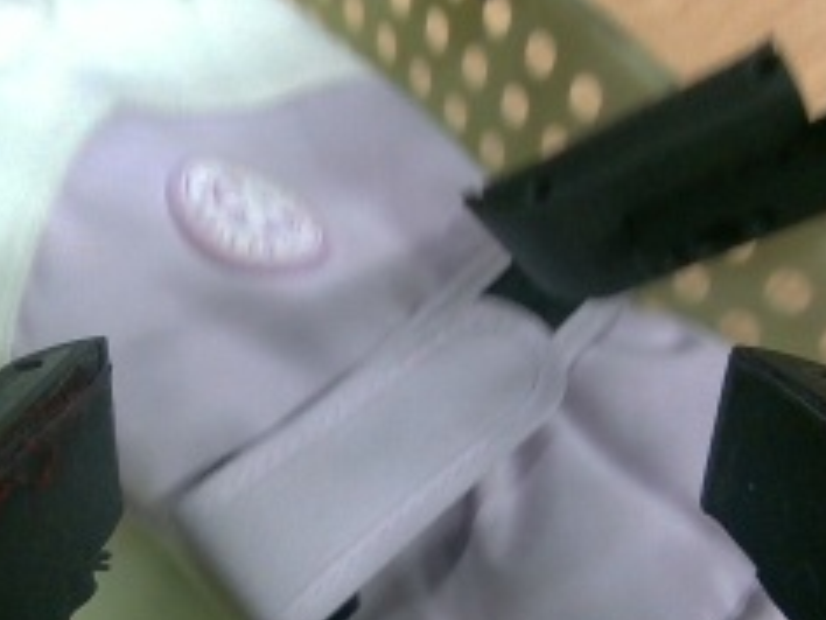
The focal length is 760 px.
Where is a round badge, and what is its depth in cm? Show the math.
Position in the image: (246, 222)
Endpoints: (170, 182), (320, 257)
Apparent span = √((320 − 170)² + (257 − 182)²) = 168 px
Physical span ≈ 2.9 cm
Distance from the camera = focal length × physical span ÷ apparent span = 760 × 2.9 ÷ 168 = 13.1 cm
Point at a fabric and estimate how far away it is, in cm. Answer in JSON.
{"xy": [176, 190], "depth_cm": 13.2}
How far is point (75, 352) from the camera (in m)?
0.086
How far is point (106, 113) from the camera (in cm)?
14.1
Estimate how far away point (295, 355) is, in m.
0.129
